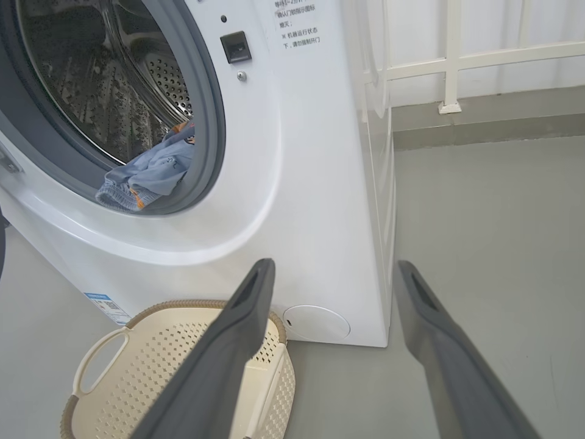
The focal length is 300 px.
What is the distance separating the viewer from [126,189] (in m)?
0.387

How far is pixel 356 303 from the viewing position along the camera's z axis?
1.335 ft

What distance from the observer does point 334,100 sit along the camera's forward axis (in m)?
0.238

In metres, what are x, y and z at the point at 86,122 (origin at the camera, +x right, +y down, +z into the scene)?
(-0.365, -0.173, 0.555)

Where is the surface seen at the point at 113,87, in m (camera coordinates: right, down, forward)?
(-0.360, -0.267, 0.627)

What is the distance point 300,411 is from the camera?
1.473 feet

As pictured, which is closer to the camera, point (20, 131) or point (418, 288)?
point (418, 288)

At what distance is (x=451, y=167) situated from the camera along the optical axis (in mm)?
804

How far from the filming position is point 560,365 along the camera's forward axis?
1.236ft

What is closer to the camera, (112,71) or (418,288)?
(418,288)

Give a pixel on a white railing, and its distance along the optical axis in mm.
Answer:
(483, 55), 787 mm

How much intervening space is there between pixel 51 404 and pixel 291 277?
1.935ft

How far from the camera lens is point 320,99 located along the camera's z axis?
0.794ft

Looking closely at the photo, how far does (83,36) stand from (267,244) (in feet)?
1.746

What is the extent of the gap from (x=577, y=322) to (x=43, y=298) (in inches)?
48.82

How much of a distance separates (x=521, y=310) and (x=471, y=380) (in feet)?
1.760

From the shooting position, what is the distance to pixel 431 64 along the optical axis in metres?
0.837

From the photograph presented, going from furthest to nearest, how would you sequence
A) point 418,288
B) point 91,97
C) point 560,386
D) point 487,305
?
point 91,97 → point 487,305 → point 560,386 → point 418,288
